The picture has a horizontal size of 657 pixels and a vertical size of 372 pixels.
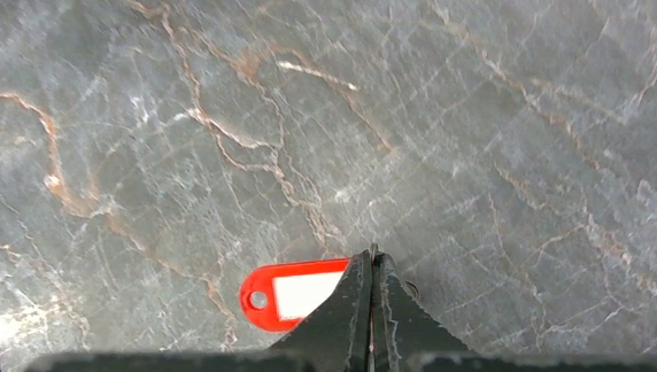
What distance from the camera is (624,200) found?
0.158 metres

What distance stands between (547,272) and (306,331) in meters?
0.106

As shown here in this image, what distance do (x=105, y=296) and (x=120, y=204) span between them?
0.117 feet

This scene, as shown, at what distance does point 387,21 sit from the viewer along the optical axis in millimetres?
190

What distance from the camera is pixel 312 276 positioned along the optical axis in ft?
0.511

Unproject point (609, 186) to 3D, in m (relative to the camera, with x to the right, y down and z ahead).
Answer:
(0.095, 0.000, 0.160)

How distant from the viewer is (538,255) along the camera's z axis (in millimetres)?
161

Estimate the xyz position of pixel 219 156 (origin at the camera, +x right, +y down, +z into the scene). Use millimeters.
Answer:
(-41, -11, 196)

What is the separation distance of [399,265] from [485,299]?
3.2cm

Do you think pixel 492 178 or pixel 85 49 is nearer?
pixel 492 178

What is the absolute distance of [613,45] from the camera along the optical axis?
0.168 m

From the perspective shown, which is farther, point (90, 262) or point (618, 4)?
point (90, 262)

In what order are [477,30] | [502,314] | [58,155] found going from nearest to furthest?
[502,314] < [477,30] < [58,155]

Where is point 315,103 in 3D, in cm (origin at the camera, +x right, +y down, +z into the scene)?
(-0.4, -3.1, 19.0)

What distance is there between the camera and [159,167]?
0.201 metres

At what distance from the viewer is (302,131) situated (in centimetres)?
19.0

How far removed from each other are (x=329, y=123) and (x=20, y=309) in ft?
0.464

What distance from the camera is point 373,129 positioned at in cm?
18.3

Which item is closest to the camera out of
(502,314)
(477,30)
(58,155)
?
(502,314)

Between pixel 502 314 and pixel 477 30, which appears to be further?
pixel 477 30

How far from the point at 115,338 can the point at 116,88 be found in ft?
0.324

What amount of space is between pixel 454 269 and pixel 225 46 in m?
0.124

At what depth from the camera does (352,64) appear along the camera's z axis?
19.0 cm
